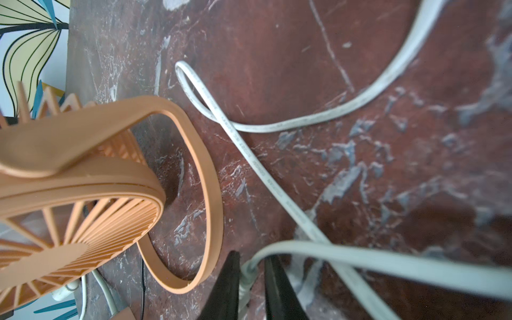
Measured at the fingertips, my distance to the orange fan is 8.1cm.
